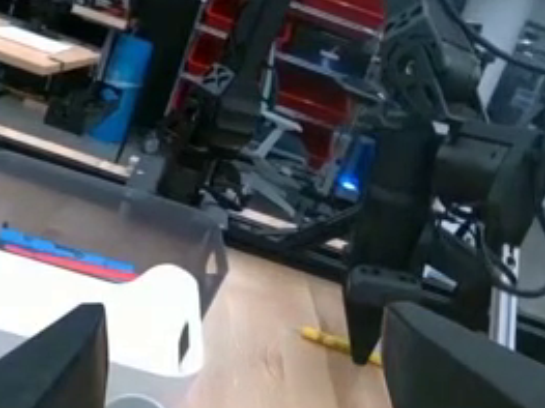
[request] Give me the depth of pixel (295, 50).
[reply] 467.8 cm
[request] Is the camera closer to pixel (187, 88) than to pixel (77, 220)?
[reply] no
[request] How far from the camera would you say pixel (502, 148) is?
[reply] 52.3 cm
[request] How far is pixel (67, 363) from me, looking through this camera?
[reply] 7.9 cm
